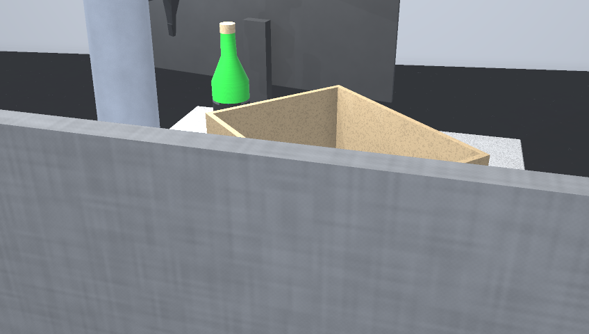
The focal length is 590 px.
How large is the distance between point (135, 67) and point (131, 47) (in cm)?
2.3

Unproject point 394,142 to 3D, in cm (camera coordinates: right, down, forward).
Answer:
(18.5, -4.6, 108.7)

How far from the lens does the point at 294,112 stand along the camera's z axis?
1166 millimetres

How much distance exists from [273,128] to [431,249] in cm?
86.6

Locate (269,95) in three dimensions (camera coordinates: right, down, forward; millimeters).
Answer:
(-57, -161, 1324)

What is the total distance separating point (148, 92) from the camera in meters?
0.691

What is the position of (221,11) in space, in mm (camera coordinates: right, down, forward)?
(-163, -346, 1307)

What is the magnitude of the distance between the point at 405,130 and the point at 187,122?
2.109 ft

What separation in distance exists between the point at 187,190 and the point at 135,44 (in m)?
0.386

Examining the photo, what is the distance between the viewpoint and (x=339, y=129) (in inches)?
48.45

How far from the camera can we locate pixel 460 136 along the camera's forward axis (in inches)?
55.04

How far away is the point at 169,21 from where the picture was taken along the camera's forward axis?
1161 millimetres

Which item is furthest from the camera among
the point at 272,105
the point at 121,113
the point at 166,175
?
the point at 272,105

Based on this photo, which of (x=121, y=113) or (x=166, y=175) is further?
(x=121, y=113)

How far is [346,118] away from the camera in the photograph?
1200mm

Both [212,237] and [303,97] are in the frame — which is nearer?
[212,237]

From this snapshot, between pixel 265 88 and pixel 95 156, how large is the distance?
0.984 meters

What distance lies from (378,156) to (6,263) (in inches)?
10.55

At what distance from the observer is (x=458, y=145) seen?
0.949 meters

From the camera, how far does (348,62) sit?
1.227m

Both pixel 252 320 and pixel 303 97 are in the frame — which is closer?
pixel 252 320

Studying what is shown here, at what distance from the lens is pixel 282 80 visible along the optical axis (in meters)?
1.312

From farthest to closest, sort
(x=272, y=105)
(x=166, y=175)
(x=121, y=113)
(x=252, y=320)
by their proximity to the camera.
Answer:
(x=272, y=105)
(x=121, y=113)
(x=252, y=320)
(x=166, y=175)
